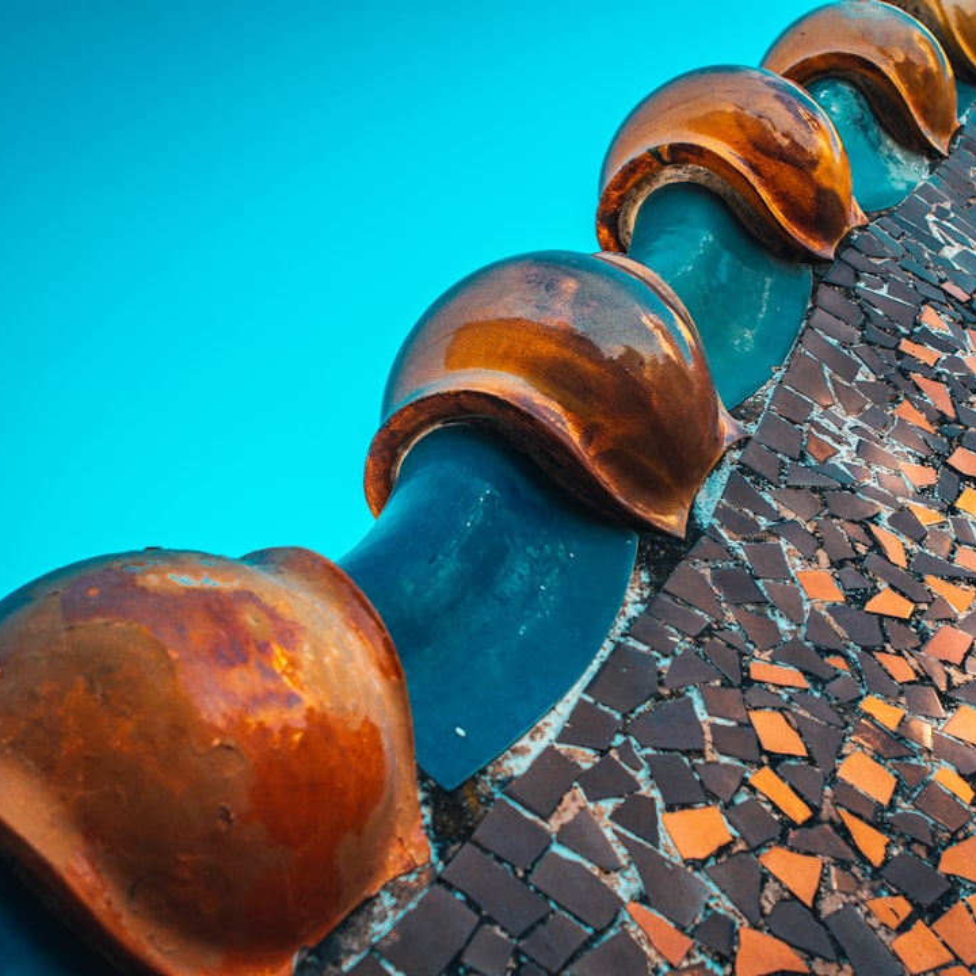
Could you tell me how far apart the dark brown tile shard at x=494, y=889 and the copper-colored dome ornament at x=564, y=384 really are? 0.50 m.
Is the dark brown tile shard at x=494, y=889 more than 0.094 m wide, edge to edge? Nope.
Who's closer to the camera, the copper-colored dome ornament at x=564, y=384 or the dark brown tile shard at x=494, y=889? The dark brown tile shard.
